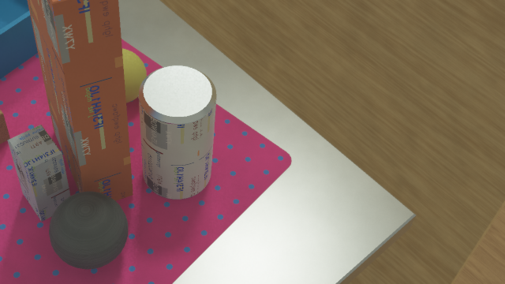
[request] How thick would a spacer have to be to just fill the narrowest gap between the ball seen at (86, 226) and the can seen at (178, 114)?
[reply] 4.6 centimetres
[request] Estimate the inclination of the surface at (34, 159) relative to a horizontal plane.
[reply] 1°
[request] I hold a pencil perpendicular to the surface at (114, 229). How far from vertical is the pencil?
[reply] 52°
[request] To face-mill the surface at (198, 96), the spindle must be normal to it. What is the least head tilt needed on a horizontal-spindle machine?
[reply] 90°
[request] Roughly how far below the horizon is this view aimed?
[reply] 52°
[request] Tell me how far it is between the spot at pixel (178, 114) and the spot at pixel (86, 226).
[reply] 11.8 centimetres
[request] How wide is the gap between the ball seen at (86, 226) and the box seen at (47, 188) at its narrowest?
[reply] 1.7 centimetres
